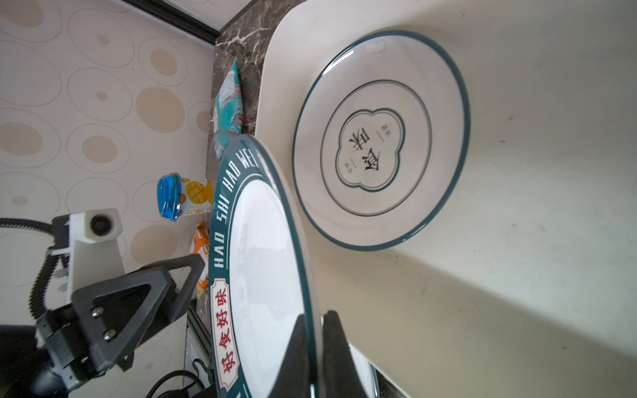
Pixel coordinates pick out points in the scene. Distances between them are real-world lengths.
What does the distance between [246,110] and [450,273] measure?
1.410 feet

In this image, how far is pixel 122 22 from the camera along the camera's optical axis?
509mm

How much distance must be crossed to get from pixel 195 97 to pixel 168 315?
0.574 metres

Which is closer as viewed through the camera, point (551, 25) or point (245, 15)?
point (551, 25)

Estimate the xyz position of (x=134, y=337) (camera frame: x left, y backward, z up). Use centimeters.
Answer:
(15.8, -19.0, -11.3)

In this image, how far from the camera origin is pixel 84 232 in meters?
0.216

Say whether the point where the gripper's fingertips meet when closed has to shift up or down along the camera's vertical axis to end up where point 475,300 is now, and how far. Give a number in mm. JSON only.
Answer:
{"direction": "down", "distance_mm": 24}

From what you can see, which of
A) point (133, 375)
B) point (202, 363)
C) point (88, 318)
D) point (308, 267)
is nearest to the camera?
point (308, 267)

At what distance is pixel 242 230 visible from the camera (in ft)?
0.621

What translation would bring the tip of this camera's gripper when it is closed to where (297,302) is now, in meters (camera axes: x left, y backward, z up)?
(0.011, -0.037, -0.008)

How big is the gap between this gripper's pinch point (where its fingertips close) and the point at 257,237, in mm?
90

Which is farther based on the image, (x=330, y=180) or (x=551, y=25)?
(x=330, y=180)

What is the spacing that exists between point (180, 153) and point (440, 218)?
0.664m

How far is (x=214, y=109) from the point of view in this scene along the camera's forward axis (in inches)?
20.31

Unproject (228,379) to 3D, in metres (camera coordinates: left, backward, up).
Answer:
(0.074, -0.183, -0.141)

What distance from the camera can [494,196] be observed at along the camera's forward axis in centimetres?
16.5

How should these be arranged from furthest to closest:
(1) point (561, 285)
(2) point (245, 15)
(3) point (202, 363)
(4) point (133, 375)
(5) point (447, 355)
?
(4) point (133, 375), (3) point (202, 363), (2) point (245, 15), (5) point (447, 355), (1) point (561, 285)

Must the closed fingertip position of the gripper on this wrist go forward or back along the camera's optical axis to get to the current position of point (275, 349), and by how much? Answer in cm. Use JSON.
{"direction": "forward", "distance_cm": 5.8}

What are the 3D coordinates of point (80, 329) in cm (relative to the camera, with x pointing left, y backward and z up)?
(20.6, -19.2, -10.7)

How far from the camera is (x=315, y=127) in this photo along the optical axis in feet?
0.887

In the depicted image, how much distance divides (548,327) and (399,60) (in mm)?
216

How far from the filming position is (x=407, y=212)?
0.654 ft

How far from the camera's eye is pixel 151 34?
0.546 m

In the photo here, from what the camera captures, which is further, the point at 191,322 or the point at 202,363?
the point at 191,322

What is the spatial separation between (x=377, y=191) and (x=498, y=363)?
5.86 inches

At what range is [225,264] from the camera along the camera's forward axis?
21.6 centimetres
